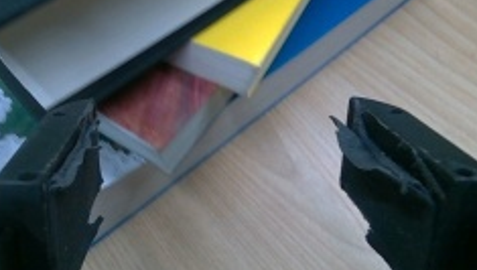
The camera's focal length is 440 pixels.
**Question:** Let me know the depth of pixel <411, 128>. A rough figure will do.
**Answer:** The range from the camera to pixel <411, 128> is 87 mm.

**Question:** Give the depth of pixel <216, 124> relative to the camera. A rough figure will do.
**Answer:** Seen from the camera, pixel <216, 124> lies at a depth of 170 mm.

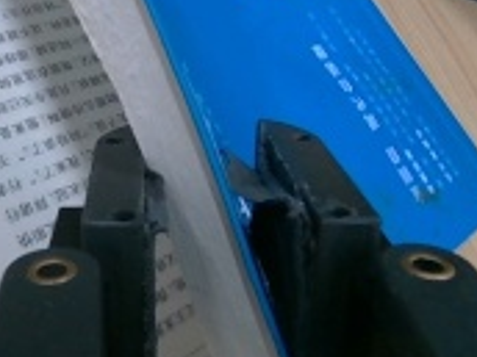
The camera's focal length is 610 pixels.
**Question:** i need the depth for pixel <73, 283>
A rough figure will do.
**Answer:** The z-distance from the camera to pixel <73, 283> is 67 mm.

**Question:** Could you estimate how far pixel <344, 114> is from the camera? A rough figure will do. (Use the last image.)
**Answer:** Pixel <344, 114> lies at roughly 181 mm from the camera.

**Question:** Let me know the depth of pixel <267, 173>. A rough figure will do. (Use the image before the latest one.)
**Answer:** Pixel <267, 173> appears at a camera distance of 189 mm.

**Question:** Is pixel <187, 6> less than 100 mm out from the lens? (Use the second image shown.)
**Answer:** No

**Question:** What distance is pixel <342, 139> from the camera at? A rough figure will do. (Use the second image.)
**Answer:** The picture puts pixel <342, 139> at a depth of 177 mm.

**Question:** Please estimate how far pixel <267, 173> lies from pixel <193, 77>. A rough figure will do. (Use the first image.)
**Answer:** In the real scene, pixel <267, 173> and pixel <193, 77> are separated by 62 mm, point to point.

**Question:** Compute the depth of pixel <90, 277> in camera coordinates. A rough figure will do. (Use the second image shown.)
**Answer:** Along the camera's viewing axis, pixel <90, 277> is 68 mm out.

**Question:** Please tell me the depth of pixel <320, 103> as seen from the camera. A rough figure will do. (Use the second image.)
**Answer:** The range from the camera to pixel <320, 103> is 177 mm.

